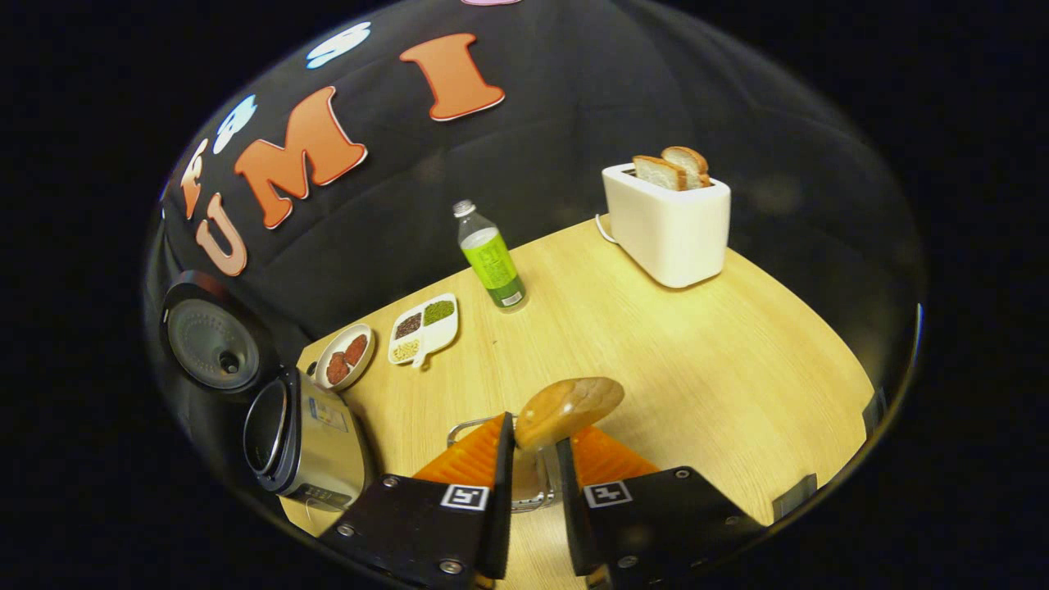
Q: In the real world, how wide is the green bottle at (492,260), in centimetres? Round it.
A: 6 centimetres
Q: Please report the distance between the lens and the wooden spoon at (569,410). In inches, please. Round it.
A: 4 inches
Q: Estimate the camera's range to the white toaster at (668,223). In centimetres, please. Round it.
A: 28 centimetres
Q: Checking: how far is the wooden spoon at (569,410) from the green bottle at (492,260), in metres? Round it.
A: 0.32 metres
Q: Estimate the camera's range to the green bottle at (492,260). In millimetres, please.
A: 389 millimetres
